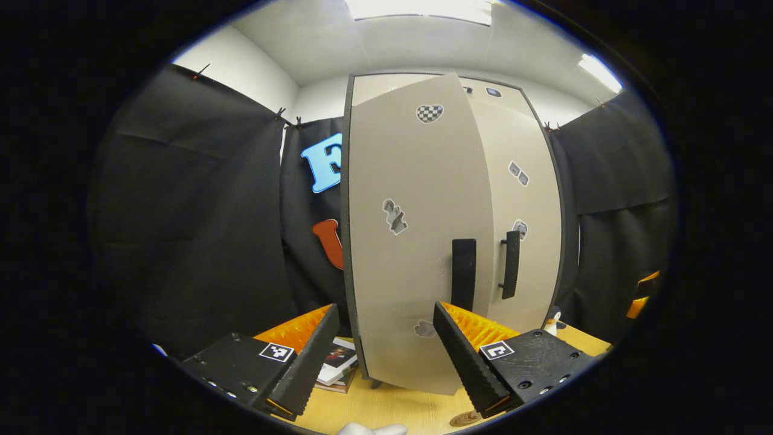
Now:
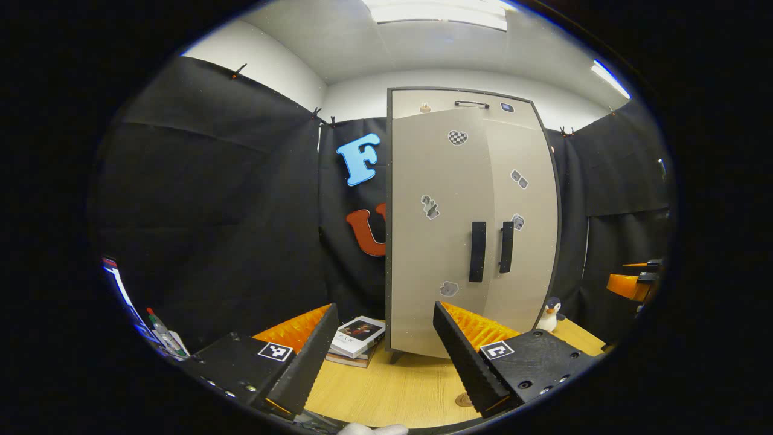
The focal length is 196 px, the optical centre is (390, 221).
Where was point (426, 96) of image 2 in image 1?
[394, 80]
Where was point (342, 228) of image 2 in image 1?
[308, 240]
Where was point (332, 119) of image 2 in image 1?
[298, 120]
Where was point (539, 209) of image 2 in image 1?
[541, 211]
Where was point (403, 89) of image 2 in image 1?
[367, 74]
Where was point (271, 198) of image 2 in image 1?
[227, 209]
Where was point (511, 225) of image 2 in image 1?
[515, 235]
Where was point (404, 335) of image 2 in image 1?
[380, 362]
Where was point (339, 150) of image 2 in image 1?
[304, 153]
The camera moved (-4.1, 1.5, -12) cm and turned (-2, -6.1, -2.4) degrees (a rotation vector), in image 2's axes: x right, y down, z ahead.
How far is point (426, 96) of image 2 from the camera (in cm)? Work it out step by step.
In image 1: (394, 80)
Lens distortion: too large to triangulate
Depth by eye: about 46.9 cm
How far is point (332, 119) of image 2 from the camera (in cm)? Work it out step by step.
In image 1: (298, 120)
Lens distortion: too large to triangulate
Depth by eye: about 106.5 cm
